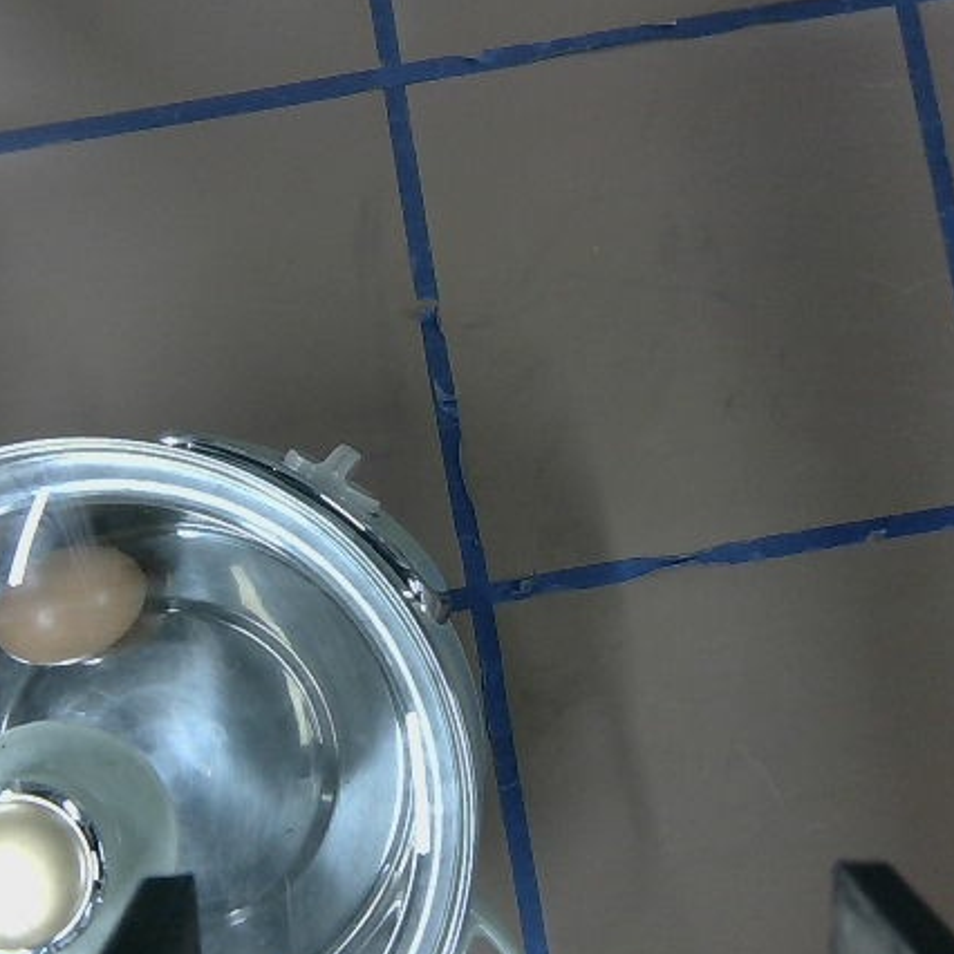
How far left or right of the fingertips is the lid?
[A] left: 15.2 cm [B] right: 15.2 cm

A

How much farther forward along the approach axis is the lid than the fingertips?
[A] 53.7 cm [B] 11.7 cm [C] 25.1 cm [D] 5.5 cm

C

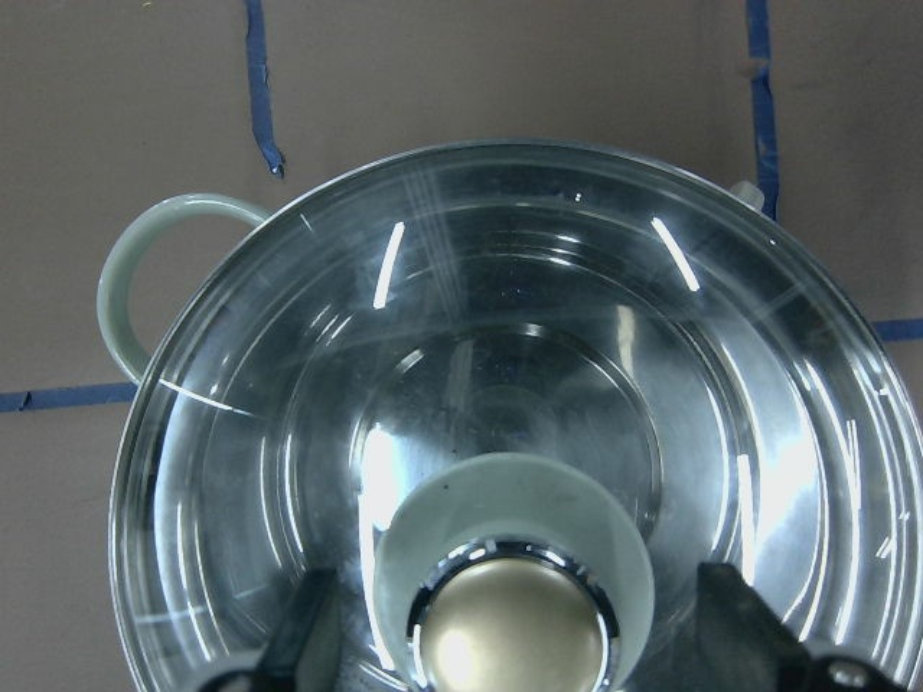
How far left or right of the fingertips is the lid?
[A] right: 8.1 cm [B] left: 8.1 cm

A

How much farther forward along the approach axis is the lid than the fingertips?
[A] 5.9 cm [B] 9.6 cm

B

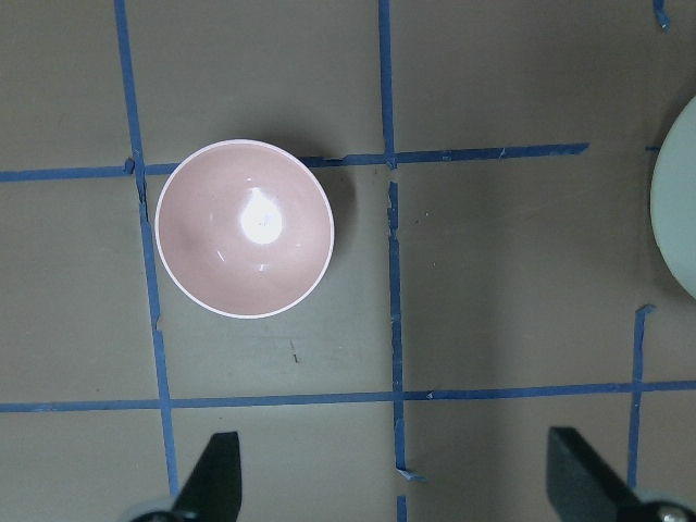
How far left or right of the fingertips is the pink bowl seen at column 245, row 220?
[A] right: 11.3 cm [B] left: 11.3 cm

B

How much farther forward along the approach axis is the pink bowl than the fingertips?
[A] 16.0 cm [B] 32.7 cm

B

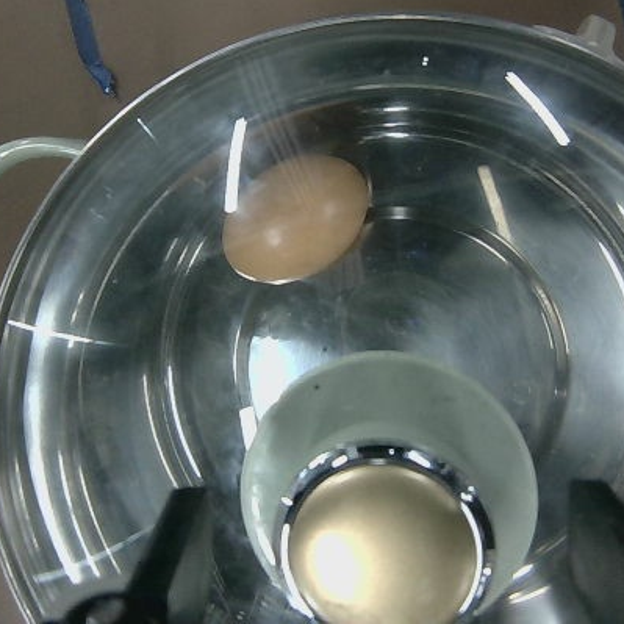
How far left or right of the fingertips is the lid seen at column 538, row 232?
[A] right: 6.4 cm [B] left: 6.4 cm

A

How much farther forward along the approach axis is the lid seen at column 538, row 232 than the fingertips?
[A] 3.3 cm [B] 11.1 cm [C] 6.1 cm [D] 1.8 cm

B

